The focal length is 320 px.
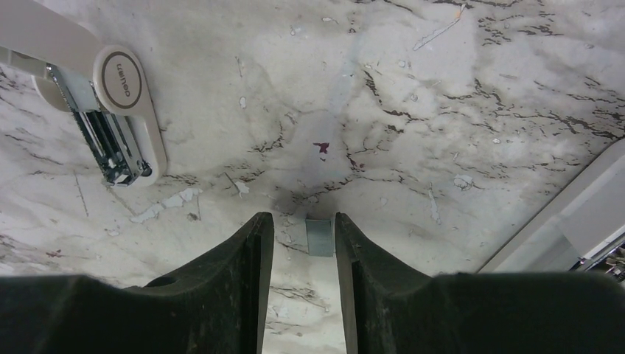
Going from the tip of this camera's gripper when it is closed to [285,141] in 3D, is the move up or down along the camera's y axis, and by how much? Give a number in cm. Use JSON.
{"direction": "up", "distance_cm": 3.5}

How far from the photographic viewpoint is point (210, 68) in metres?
0.128

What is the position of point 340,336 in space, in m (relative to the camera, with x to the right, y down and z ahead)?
(0.017, 0.104, 0.209)

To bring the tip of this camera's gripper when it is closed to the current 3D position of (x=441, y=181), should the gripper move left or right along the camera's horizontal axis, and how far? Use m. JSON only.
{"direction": "right", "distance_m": 0.060}

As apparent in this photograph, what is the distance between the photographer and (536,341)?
3.0 cm

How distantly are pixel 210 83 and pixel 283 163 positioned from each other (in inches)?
1.79

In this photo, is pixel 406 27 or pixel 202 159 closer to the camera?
pixel 406 27

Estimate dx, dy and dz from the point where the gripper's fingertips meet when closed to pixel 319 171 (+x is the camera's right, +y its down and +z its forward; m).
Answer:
(0.008, -0.022, -0.004)

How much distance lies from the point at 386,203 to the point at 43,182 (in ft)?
0.613

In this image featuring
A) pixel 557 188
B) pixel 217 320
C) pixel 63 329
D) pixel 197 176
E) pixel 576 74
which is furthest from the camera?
pixel 197 176

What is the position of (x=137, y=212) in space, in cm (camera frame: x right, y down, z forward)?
(-9.9, 1.8, 17.7)

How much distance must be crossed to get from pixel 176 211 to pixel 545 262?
0.176m

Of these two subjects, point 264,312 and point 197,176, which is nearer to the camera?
point 264,312

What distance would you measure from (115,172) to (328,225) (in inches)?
3.92

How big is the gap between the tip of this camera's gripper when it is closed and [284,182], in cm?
2.0

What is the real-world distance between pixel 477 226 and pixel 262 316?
0.103 m

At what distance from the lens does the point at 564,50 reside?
0.106 metres

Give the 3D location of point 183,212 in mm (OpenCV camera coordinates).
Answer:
(-71, 18, 172)

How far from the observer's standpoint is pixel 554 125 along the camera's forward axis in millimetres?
119

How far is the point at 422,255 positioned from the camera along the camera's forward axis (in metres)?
0.162

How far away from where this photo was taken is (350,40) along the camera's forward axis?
0.114m

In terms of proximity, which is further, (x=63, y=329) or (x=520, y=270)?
(x=520, y=270)

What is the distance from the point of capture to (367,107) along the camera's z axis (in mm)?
126

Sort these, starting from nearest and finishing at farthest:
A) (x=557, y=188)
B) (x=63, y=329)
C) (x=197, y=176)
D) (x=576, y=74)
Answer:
1. (x=63, y=329)
2. (x=576, y=74)
3. (x=557, y=188)
4. (x=197, y=176)

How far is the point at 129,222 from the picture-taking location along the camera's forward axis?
0.599ft

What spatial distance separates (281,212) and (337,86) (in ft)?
0.227

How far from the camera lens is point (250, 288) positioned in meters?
0.099
